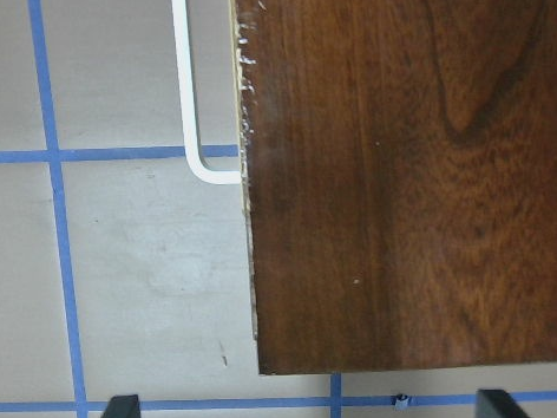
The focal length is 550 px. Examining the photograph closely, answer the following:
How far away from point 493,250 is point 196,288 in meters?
0.290

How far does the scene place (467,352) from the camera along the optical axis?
27.9 centimetres

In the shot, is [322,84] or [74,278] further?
[74,278]

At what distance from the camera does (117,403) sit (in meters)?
0.138

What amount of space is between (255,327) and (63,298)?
0.927ft

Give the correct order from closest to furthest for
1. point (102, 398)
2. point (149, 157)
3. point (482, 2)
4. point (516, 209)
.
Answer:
point (482, 2)
point (516, 209)
point (149, 157)
point (102, 398)

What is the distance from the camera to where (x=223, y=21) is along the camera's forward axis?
1.444ft

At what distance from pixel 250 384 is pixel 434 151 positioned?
333mm

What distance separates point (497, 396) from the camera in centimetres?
13.9

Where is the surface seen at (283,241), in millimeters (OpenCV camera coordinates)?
(3, 16, 266)

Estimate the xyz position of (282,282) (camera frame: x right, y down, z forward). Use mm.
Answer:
(2, 36, 270)

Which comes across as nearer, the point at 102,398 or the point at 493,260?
the point at 493,260

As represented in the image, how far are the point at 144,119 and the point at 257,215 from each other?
233 millimetres

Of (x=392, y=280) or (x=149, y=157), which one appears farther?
(x=149, y=157)

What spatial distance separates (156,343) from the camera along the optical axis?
502mm

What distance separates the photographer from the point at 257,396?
0.515m

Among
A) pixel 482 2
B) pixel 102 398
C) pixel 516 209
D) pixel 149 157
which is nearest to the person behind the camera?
pixel 482 2

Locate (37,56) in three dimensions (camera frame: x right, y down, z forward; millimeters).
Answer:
(-198, -126, 444)

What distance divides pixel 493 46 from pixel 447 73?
0.90 inches

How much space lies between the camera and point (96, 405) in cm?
51.4

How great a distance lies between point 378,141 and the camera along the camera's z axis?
0.841 ft

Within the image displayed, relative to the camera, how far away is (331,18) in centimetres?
24.3

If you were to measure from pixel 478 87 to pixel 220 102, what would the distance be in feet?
0.815
